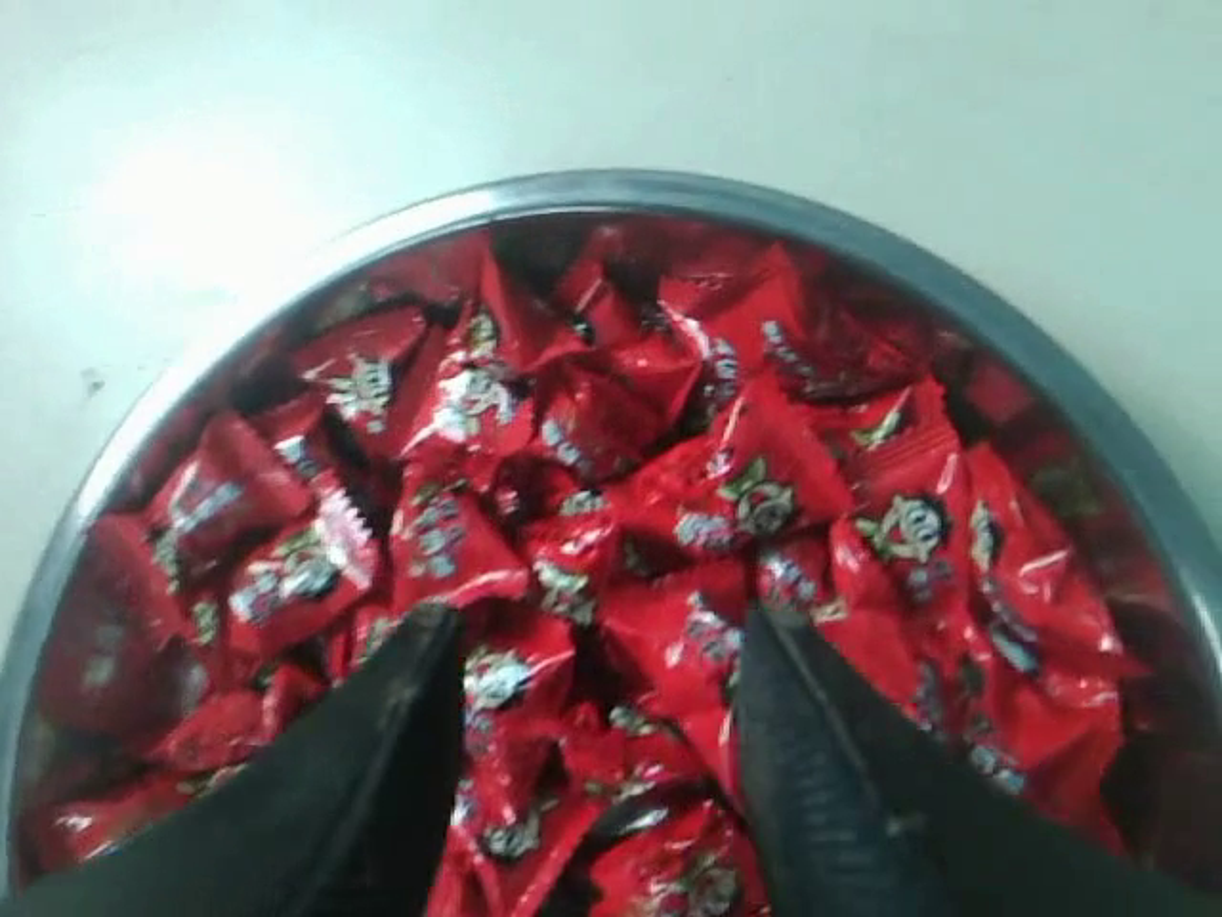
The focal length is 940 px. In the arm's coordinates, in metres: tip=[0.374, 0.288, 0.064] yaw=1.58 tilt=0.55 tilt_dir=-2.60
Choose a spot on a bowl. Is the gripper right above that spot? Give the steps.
Bowl: at (631, 190)
Going straight down, the gripper lands at: (676, 633)
Offset right in the image ≈ -0.010 m
Offset up in the image ≈ 0.081 m
Image right, in the arm's axes = (cos(yaw), sin(yaw)) = (cos(1.58), sin(1.58)) = (-0.009, 1.000)
Image up, in the arm's axes = (-sin(yaw), cos(yaw)) = (-1.000, -0.009)
Move = offset right * image right + offset up * image up = -0.010 * (-0.009, 1.000) + 0.081 * (-1.000, -0.009) = (-0.081, -0.011) m
Goal = tip + move = (0.374, 0.288) + (-0.081, -0.011) = (0.293, 0.277) m
Distance to move = sqrt((-0.081)^2 + (-0.011)^2) = 0.082 m
Lined up (within 0.02 m)? 0.082 >= 0.02, so no
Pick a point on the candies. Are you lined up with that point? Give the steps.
Candies: at (736, 490)
Going straight down, the gripper lands at: (676, 633)
Offset right in the image ≈ 0.009 m
Offset up in the image ≈ 0.025 m
Image right, in the arm's axes = (cos(yaw), sin(yaw)) = (cos(1.58), sin(1.58)) = (-0.009, 1.000)
Image up, in the arm's axes = (-sin(yaw), cos(yaw)) = (-1.000, -0.009)
Move = offset right * image right + offset up * image up = 0.009 * (-0.009, 1.000) + 0.025 * (-1.000, -0.009) = (-0.025, 0.009) m
Goal = tip + move = (0.374, 0.288) + (-0.025, 0.009) = (0.349, 0.297) m
Distance to move = sqrt((-0.025)^2 + 0.009^2) = 0.027 m
Lined up (within 0.02 m)? 0.027 >= 0.02, so no
